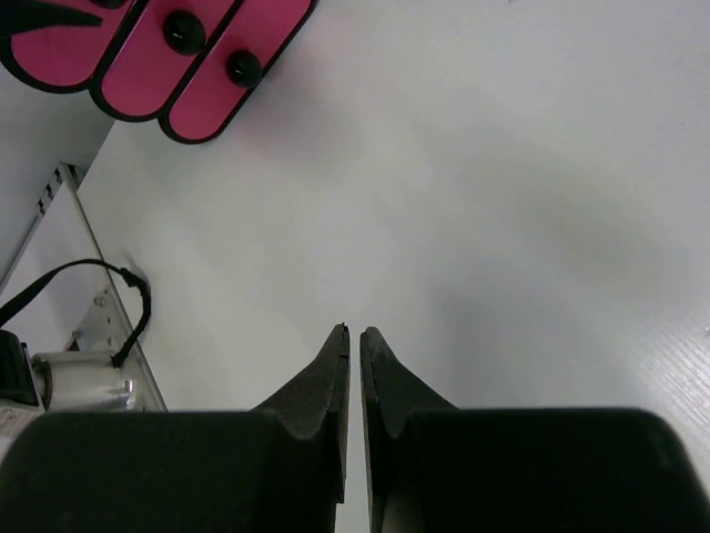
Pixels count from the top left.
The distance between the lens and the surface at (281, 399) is 8.4 centimetres.
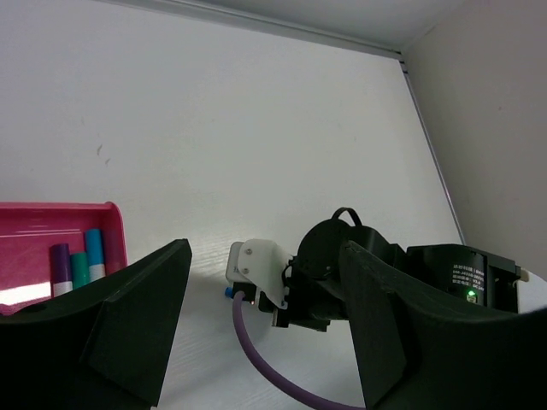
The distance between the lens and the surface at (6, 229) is 23.7 centimetres.
